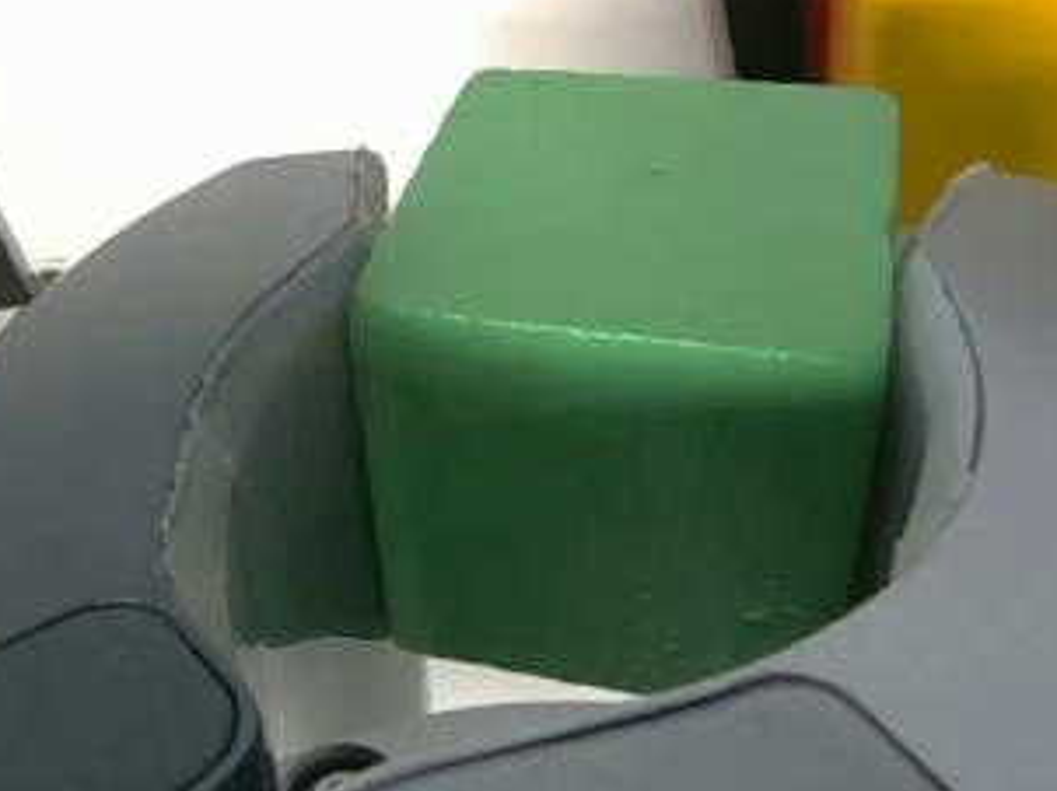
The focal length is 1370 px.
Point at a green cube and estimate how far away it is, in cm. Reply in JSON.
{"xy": [628, 379], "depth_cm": 9.6}
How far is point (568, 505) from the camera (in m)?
0.10
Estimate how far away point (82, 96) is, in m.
0.30
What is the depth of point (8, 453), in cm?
8.7
